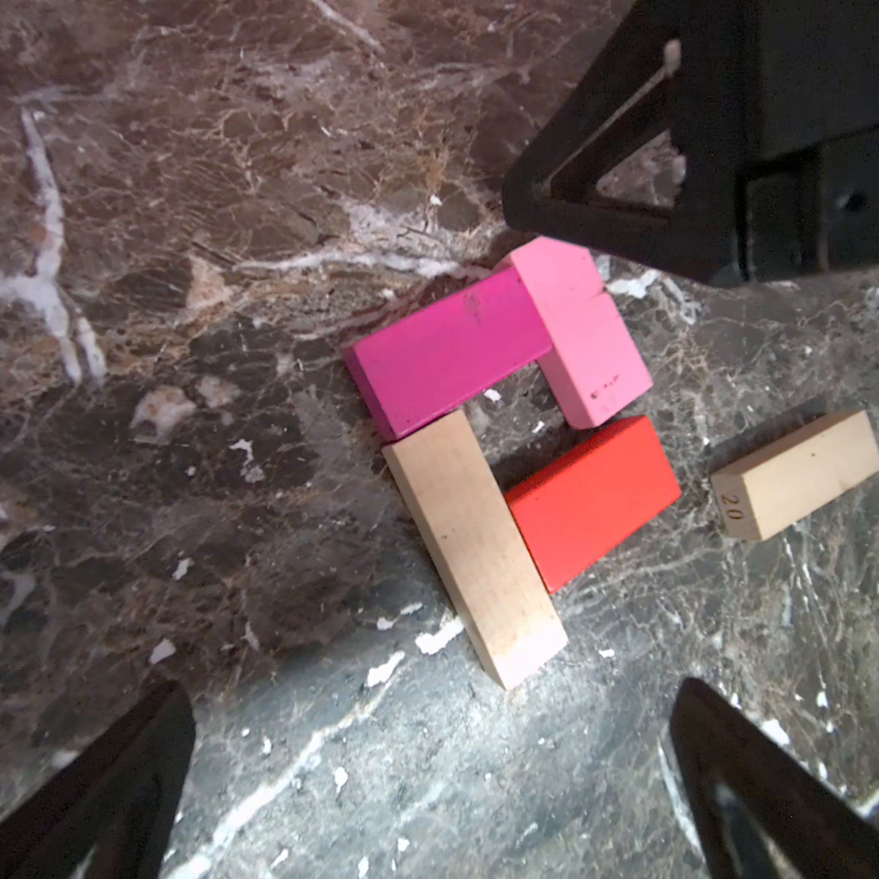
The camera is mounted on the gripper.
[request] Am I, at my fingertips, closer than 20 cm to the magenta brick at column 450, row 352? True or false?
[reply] true
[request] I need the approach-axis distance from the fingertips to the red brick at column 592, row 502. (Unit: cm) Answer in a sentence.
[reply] Along the tool axis, the red brick at column 592, row 502 sits beyond the tool tip by 6.9 cm.
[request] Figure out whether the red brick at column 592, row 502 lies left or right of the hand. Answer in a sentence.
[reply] With respect to the fingers, the red brick at column 592, row 502 is located on the right.
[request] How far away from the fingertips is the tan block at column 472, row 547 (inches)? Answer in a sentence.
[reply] Measured at the fingertips, my distance to the tan block at column 472, row 547 is 2.1 in.
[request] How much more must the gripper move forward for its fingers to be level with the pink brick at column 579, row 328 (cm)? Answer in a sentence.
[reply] The axial distance from the jaws to the pink brick at column 579, row 328 is 9.7 cm.
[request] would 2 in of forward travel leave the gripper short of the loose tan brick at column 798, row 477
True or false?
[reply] true
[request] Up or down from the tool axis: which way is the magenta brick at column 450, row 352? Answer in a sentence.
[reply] To aim directly at the magenta brick at column 450, row 352, the end effector must shift, in its own frame, up.
